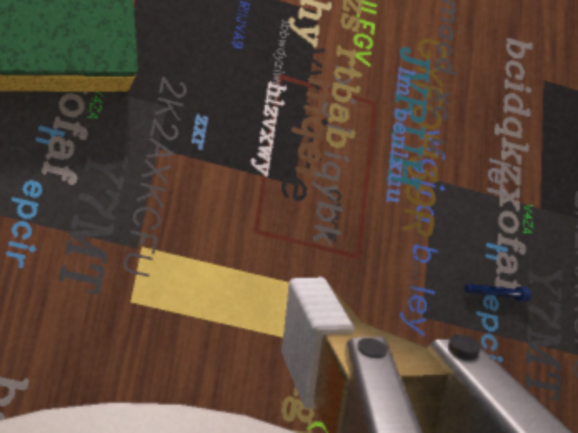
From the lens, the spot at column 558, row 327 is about 0.478 m away.
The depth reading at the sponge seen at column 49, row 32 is 0.336 m.
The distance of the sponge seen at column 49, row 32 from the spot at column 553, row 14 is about 0.384 m.
